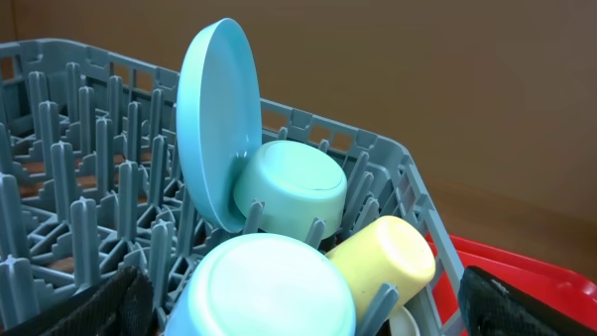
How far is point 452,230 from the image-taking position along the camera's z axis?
47.4 cm

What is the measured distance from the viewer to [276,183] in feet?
0.935

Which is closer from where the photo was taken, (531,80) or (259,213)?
(259,213)

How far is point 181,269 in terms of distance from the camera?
29.1 centimetres

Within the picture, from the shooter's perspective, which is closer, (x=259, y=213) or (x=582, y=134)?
(x=259, y=213)

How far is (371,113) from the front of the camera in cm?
60.1

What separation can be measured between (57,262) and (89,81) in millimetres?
262

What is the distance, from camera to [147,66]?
16.90 inches

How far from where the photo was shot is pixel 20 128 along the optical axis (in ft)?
1.204

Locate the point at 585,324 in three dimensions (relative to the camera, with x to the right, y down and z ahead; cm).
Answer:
(34.6, 18.9, 37.4)

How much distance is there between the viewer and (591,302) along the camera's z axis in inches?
16.23

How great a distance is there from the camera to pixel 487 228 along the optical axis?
50.7 cm

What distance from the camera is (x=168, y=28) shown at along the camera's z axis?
0.572 m

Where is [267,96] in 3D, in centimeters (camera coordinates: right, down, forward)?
(-5.8, -13.4, 60.8)

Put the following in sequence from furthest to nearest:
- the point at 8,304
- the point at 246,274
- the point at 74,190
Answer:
the point at 74,190 > the point at 8,304 > the point at 246,274

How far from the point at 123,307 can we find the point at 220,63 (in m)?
0.247

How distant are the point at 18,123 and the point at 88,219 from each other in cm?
23.7

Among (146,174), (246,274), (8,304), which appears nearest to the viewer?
(246,274)

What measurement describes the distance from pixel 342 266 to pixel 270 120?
0.915 feet

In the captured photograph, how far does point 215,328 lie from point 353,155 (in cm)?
33.4

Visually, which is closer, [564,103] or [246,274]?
[246,274]

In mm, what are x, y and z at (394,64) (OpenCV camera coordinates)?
(167, -179, 556)

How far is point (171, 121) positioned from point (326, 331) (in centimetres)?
35.1
